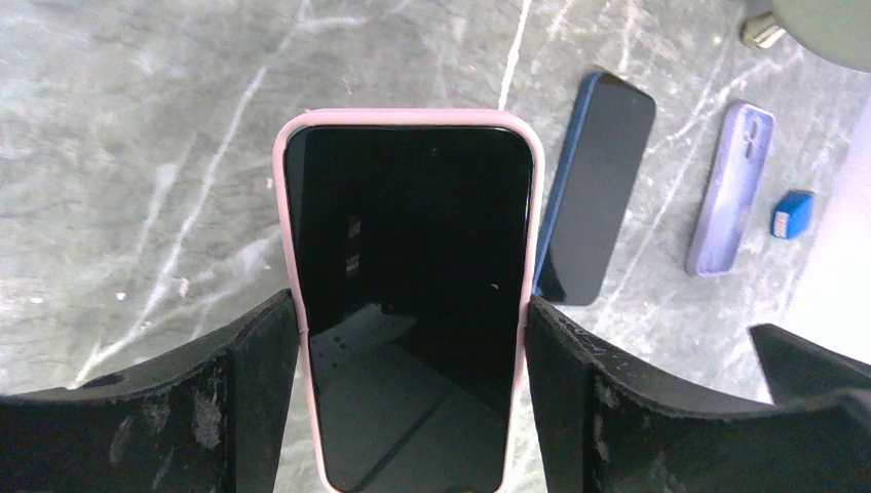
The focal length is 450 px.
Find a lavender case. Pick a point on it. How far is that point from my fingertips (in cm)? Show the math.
Where the fingertips would meet: pixel (416, 301), depth ≈ 14.9 cm
Lavender case: pixel (748, 125), depth ≈ 38.9 cm
Forward = object depth - fingertip depth = 38.9 - 14.9 = 24.0 cm
Right of the fingertips ≈ 28.4 cm
Down from the fingertips ≈ -12.7 cm
Straight-line distance = √(forward² + right² + down²) = √(24.0² + 28.4² + (-12.7)²) = 39.3 cm
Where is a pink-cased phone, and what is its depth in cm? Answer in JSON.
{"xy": [346, 117], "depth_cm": 11.6}
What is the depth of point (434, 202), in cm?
12.5
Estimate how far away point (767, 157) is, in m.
0.44
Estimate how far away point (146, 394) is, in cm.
6.7
